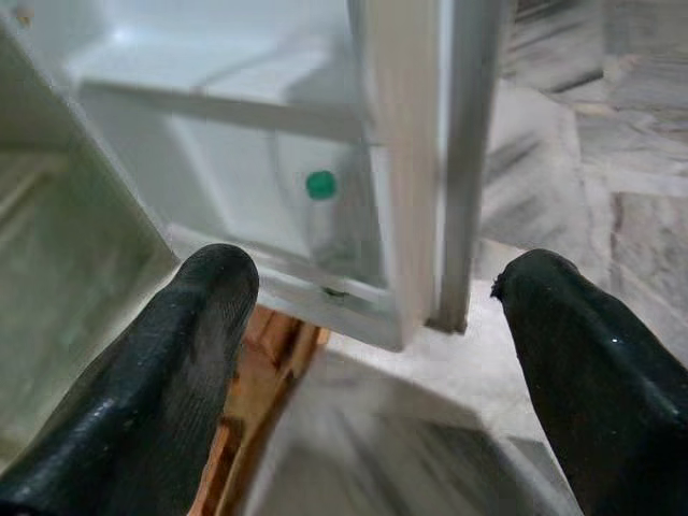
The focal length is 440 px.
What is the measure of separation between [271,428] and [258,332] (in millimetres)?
191

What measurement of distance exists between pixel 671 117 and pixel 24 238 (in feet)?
4.804

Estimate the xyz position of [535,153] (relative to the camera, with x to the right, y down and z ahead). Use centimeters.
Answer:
(50.7, -26.6, 114.5)

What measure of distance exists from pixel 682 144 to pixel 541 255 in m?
1.319

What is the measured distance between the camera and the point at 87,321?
612 mm

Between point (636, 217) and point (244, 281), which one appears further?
point (636, 217)

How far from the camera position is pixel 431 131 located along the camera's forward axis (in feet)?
1.162

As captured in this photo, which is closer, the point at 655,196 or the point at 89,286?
the point at 89,286

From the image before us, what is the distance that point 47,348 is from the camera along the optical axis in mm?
558

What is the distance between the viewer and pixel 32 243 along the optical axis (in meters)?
0.532

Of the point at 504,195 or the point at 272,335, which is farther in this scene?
the point at 504,195

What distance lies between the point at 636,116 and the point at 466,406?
3.184 feet

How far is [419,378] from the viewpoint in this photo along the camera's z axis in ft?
2.661

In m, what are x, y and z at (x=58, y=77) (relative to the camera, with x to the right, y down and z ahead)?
(-0.283, -0.175, 0.432)

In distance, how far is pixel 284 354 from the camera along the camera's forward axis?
2.737 feet

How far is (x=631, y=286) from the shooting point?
87.3 cm

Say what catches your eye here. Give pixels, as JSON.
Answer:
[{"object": "green cap", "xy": [320, 185]}]

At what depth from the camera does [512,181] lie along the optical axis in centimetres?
109.0
